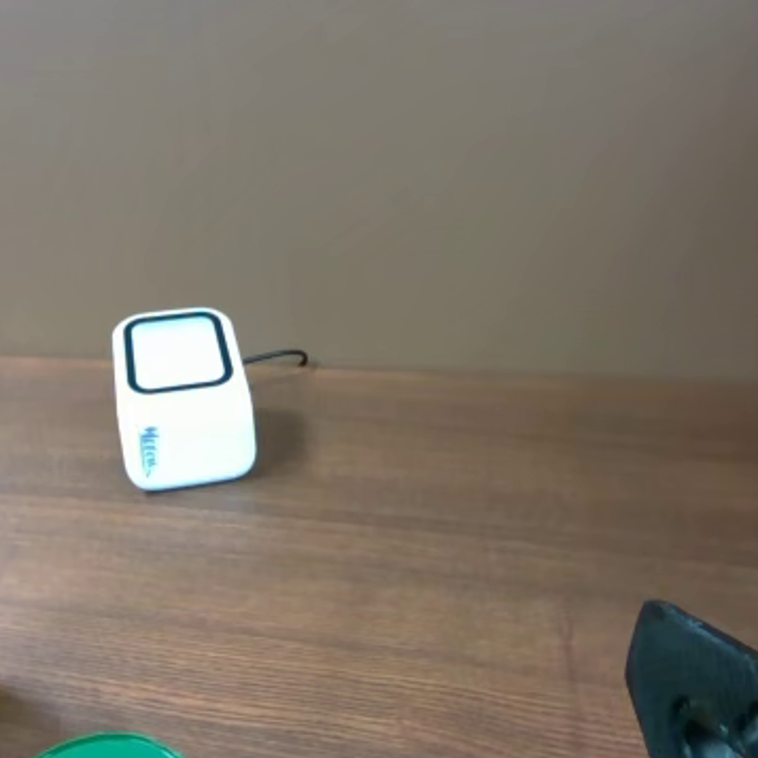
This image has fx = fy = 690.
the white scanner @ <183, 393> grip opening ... 9 cm.
